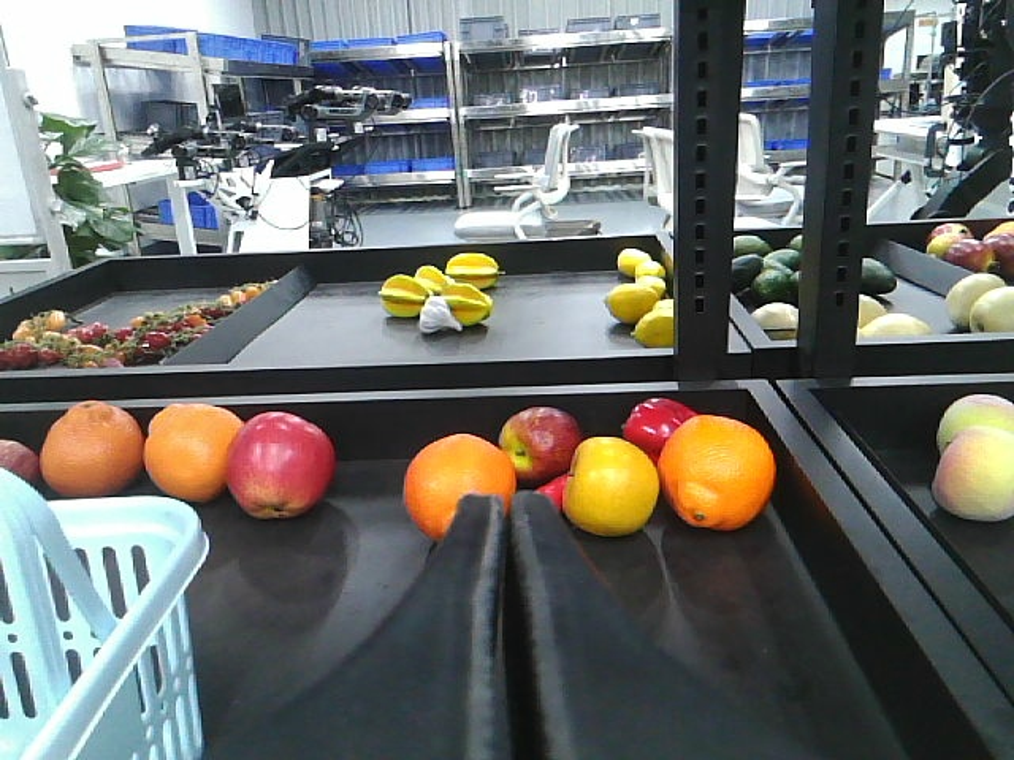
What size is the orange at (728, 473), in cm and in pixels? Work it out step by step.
Actual size ≈ 9.3 cm
Endpoints: (657, 464), (773, 480)
Size in the image = √((773 - 657)² + (480 - 464)²) = 117 px
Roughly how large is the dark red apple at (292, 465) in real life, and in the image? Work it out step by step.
Actual size ≈ 9.3 cm
Endpoints: (227, 465), (335, 465)
Size in the image = 335 - 227 = 108 px
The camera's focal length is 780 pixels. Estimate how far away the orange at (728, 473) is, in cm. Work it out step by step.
Depth = focal length · actual size / size in the image = 780 · 9.3 / 117 = 62.0 cm
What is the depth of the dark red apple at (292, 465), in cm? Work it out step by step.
Depth = focal length · actual size / size in the image = 780 · 9.3 / 108 = 67.2 cm
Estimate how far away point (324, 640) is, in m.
0.557
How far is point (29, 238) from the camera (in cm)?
150.6
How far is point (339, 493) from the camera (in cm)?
76.6
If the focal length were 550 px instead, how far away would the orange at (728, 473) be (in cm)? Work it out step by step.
Depth = focal length · actual size / size in the image = 550 · 9.3 / 117 = 43.7 cm
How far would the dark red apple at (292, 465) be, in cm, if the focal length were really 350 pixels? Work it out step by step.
Depth = focal length · actual size / size in the image = 350 · 9.3 / 108 = 30.1 cm
